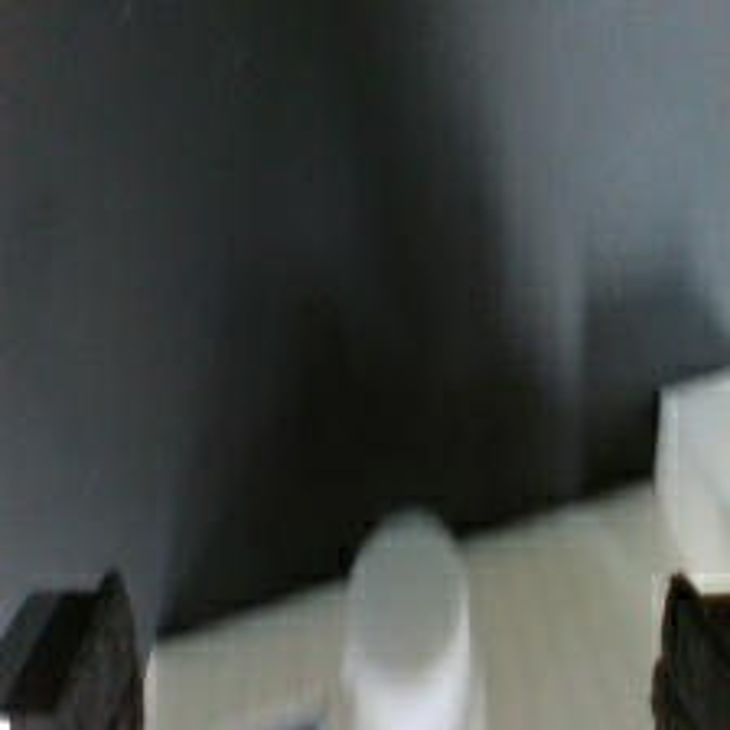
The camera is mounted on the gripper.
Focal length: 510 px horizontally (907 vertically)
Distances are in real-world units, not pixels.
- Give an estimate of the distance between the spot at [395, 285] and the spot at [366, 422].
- 1.9 centimeters
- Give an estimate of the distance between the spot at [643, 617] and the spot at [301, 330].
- 7.8 centimeters
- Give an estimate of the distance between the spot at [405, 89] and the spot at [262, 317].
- 3.8 centimeters
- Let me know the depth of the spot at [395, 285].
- 10.5 centimeters
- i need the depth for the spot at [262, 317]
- 10.4 centimeters
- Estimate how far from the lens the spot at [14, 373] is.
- 10.2 centimeters
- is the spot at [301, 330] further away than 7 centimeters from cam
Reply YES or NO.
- YES
